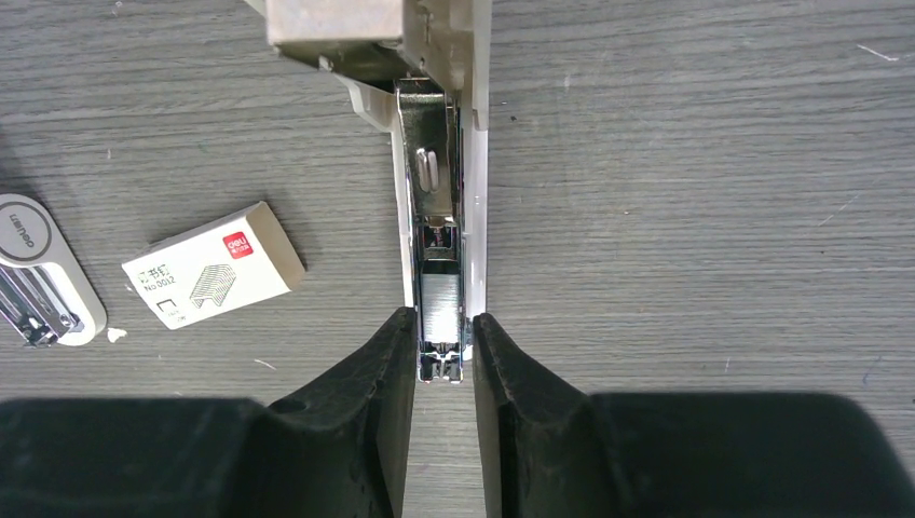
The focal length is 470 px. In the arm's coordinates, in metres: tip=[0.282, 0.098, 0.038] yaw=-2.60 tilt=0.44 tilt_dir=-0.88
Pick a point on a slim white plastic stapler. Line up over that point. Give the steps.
Slim white plastic stapler: at (429, 183)
Where the gripper would land: (442, 321)
Gap right in the image ≈ -0.002 m
Gap up in the image ≈ 0.048 m
Image right, in the arm's axes = (cos(yaw), sin(yaw)) = (cos(-2.60), sin(-2.60)) = (-0.857, -0.516)
Image up, in the arm's axes = (-sin(yaw), cos(yaw)) = (0.516, -0.857)
Move = gap right × image right + gap up × image up = -0.002 × (-0.857, -0.516) + 0.048 × (0.516, -0.857) = (0.026, -0.040) m
New position = tip + move = (0.282, 0.098) + (0.026, -0.040) = (0.308, 0.058) m
Length of the move = √(0.026² + (-0.040)²) = 0.048 m
Lined up to begin with (within 0.02 m)? 0.048 ≥ 0.02, so no
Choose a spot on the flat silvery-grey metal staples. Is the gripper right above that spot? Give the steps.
Flat silvery-grey metal staples: at (438, 297)
Where the gripper would land: (442, 321)
Gap right in the image ≈ -0.002 m
Gap up in the image ≈ 0.009 m
Image right, in the arm's axes = (cos(yaw), sin(yaw)) = (cos(-2.60), sin(-2.60)) = (-0.857, -0.516)
Image up, in the arm's axes = (-sin(yaw), cos(yaw)) = (0.516, -0.857)
Move = gap right × image right + gap up × image up = -0.002 × (-0.857, -0.516) + 0.009 × (0.516, -0.857) = (0.006, -0.007) m
New position = tip + move = (0.282, 0.098) + (0.006, -0.007) = (0.288, 0.091) m
Length of the move = √(0.006² + (-0.007)²) = 0.009 m
Lined up (within 0.02 m)? 0.009 < 0.02, so yes
